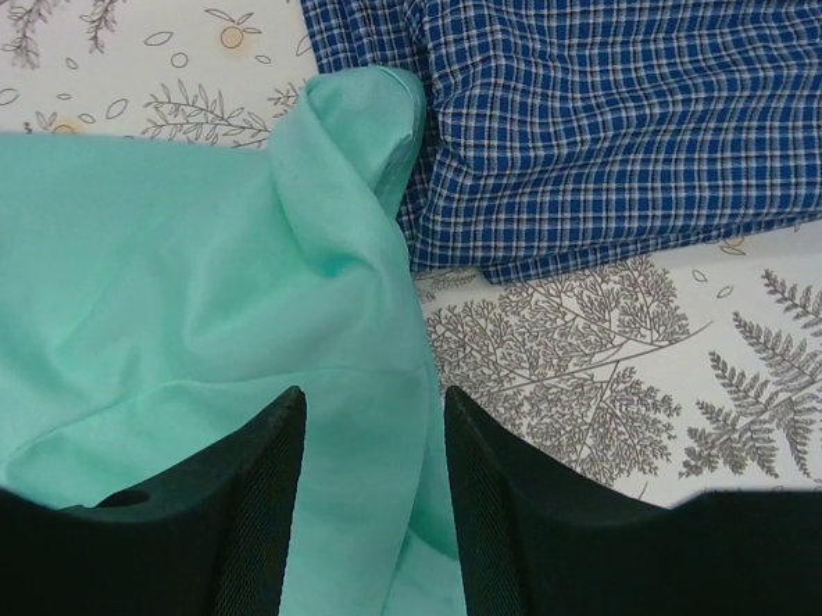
Query: Along the approach axis only, how far from the fingertips to the cloth seen at (614,125)? Measure in millimeters.
Result: The cloth seen at (614,125): 74 mm.
Query: to reach the cloth seen at (614,125) do the jaws go right? (Y/N)
Result: Y
